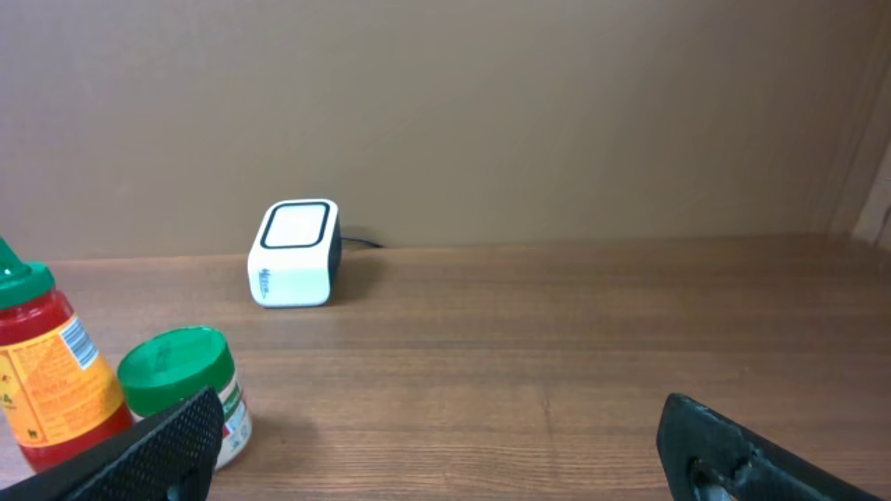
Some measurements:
Lateral offset, tool tip to the sauce bottle near (x=66, y=411)? 23.3cm to the left
If you want to line up with the round green-lidded jar near (x=181, y=362), is it a left or a right move? left
